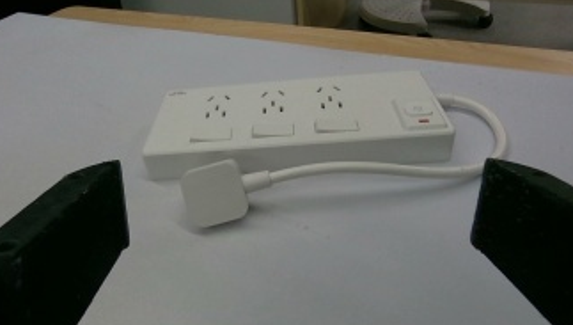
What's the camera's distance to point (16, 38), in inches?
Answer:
About 20.5 in from the camera.
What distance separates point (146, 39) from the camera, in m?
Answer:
Roughly 0.475 m from the viewpoint.
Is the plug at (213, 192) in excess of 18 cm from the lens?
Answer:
yes
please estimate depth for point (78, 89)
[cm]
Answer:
38.9 cm or so.
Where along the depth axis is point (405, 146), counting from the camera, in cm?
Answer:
That's 26.2 cm.
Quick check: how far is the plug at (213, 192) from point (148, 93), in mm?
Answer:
Approximately 193 mm.
